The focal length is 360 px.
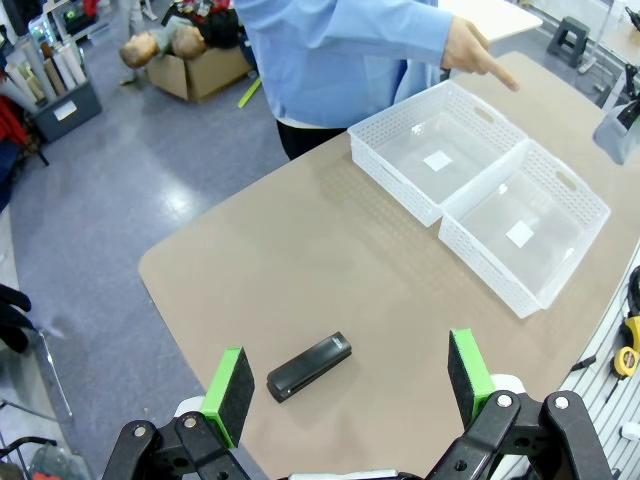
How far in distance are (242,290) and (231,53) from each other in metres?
2.03

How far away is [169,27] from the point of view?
1843mm

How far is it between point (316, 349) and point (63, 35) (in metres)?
3.92

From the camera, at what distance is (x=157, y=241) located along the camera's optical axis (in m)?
1.66

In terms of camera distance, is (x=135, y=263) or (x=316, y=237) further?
(x=135, y=263)

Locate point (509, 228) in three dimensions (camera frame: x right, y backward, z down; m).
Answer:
(0.330, -0.581, -0.031)

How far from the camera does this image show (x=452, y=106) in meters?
0.71

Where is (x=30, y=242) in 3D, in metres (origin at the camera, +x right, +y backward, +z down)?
(-1.727, -1.658, -0.020)

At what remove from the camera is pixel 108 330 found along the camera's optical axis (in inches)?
55.40

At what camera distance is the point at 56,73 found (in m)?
1.80

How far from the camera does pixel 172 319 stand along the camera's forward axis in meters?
0.51

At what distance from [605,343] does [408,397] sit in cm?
51.4

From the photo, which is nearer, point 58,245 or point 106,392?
point 106,392

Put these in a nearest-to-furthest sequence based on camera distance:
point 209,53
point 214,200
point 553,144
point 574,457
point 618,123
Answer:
1. point 574,457
2. point 618,123
3. point 553,144
4. point 214,200
5. point 209,53

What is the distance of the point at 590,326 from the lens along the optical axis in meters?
0.48

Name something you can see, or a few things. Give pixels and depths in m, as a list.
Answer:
- stiff stapler [309, 367]: 0.433 m

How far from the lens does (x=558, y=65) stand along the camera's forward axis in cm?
238.6

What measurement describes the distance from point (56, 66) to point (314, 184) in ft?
7.81
